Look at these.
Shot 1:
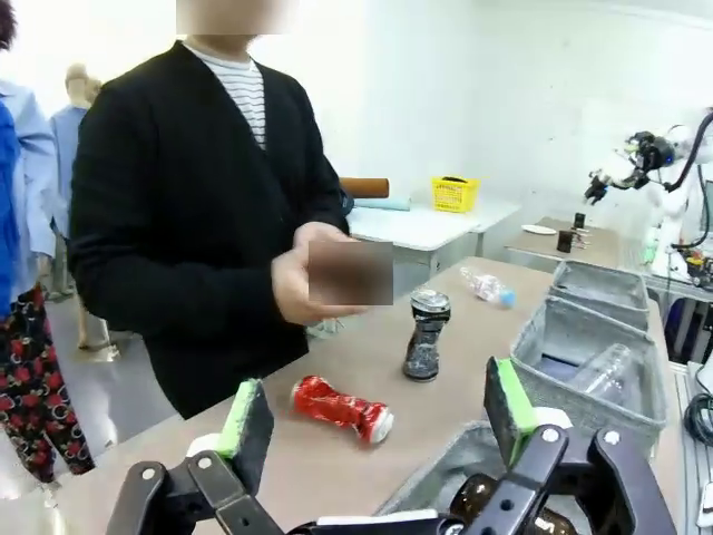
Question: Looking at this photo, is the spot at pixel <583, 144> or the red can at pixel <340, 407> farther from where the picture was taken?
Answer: the spot at pixel <583, 144>

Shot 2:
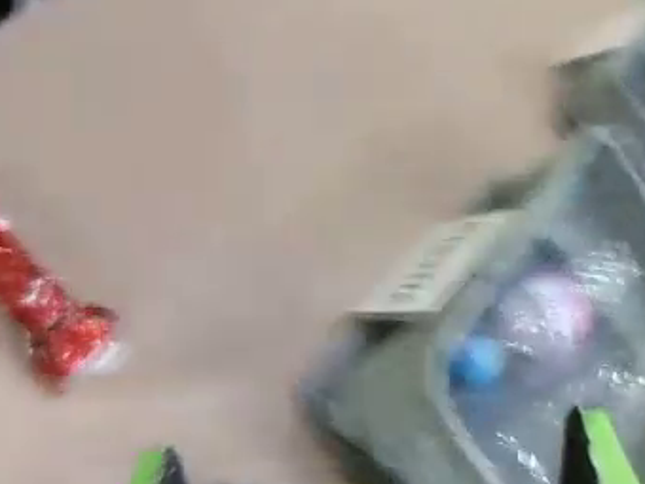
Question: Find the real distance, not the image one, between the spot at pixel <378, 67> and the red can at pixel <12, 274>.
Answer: approx. 33.5 cm

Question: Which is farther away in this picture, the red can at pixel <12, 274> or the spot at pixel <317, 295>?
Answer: the spot at pixel <317, 295>

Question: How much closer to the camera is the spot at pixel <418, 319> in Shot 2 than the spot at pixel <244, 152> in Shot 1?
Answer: 15.4 cm

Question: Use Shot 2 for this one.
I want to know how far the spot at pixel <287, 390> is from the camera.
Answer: approx. 40.0 cm

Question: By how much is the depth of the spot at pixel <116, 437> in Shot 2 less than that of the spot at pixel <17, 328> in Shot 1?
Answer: 42.9 cm

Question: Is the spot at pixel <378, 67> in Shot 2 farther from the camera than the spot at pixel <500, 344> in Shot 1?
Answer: no

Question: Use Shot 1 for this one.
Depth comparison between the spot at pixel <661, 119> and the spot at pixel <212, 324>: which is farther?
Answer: the spot at pixel <661, 119>

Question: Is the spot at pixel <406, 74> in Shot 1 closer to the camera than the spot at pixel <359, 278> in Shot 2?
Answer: no

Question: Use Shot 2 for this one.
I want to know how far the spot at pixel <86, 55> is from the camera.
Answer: approx. 43.0 cm

